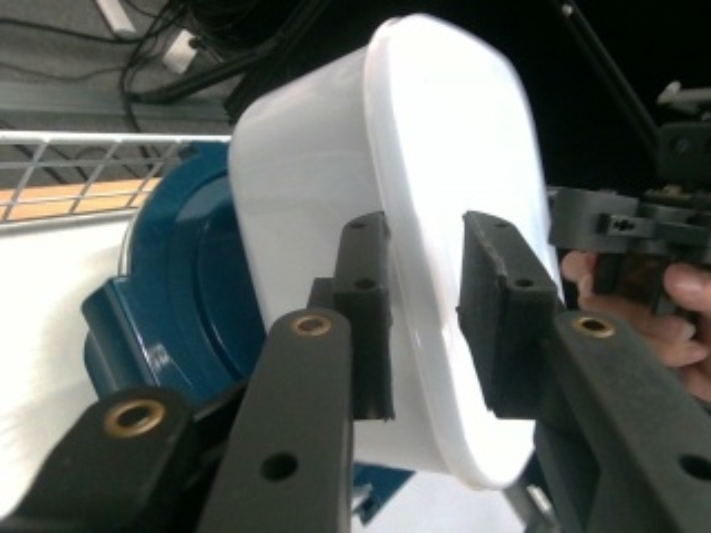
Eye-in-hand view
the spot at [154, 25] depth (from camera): 1.81 m
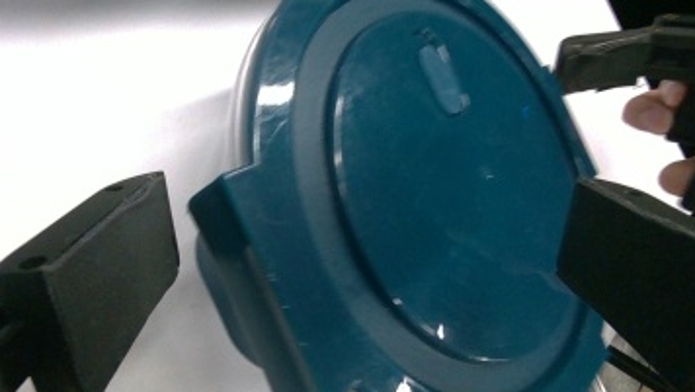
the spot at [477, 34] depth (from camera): 0.15 m
